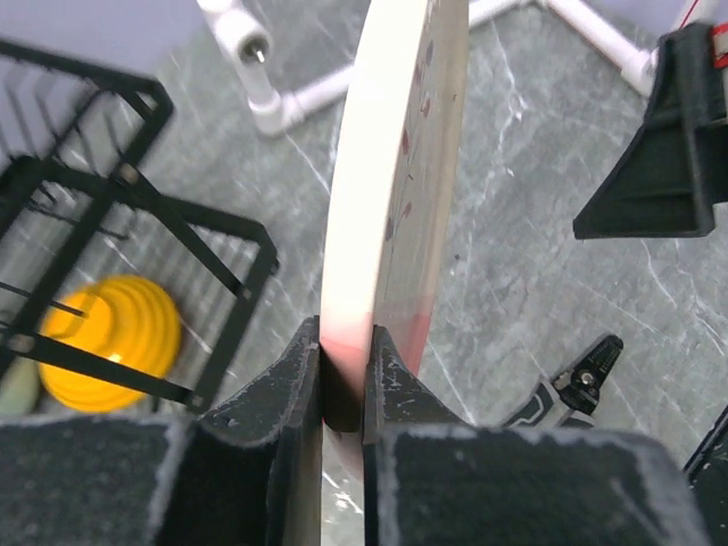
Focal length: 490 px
Operator: From where the camera stands, is the spot at 314,143 or the spot at 370,151 closer?
Robot: The spot at 370,151
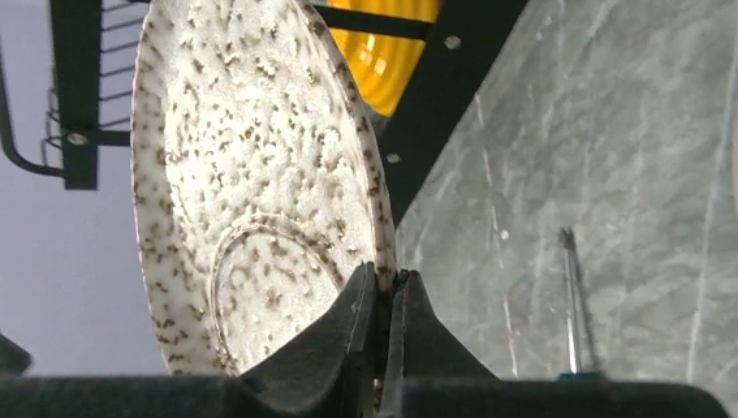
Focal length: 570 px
Operator: From where the camera stands, is the spot at 31,319 or the spot at 690,25 closer?
Robot: The spot at 690,25
